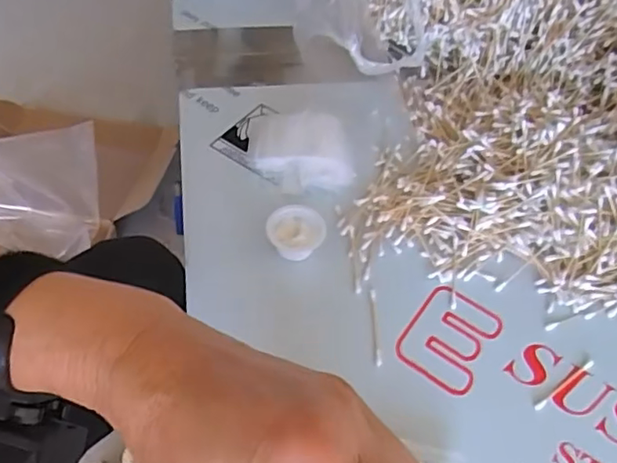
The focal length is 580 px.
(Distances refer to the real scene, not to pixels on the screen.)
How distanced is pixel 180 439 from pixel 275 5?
2.470 ft

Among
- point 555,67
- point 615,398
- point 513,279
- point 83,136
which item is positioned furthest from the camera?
point 83,136

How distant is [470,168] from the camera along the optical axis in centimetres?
58.6

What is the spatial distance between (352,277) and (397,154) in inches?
6.40

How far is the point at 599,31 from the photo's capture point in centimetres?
64.3

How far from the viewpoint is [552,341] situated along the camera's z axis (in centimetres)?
51.3

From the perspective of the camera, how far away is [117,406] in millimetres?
202

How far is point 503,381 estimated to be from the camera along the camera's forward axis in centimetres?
48.9

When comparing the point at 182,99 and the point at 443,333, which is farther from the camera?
the point at 182,99

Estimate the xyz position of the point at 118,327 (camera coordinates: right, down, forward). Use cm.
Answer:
(-7.0, 3.6, 21.2)

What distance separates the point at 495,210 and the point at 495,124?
0.108 metres

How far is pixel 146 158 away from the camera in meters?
1.258

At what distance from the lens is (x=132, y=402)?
19.7cm

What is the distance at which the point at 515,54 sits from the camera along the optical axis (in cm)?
67.8

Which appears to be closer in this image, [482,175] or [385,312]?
[385,312]

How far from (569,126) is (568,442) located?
0.977 ft

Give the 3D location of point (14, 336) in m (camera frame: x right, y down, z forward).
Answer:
(-0.107, 0.038, 0.207)

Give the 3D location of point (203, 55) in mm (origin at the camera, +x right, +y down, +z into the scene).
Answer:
(-129, -217, 706)

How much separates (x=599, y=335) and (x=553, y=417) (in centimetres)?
9.7

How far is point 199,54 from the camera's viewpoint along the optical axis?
70.5 cm

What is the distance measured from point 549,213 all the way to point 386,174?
0.534ft

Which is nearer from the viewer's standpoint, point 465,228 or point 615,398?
point 615,398

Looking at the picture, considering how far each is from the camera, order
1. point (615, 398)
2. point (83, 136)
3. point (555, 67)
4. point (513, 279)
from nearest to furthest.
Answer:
point (615, 398) < point (513, 279) < point (555, 67) < point (83, 136)
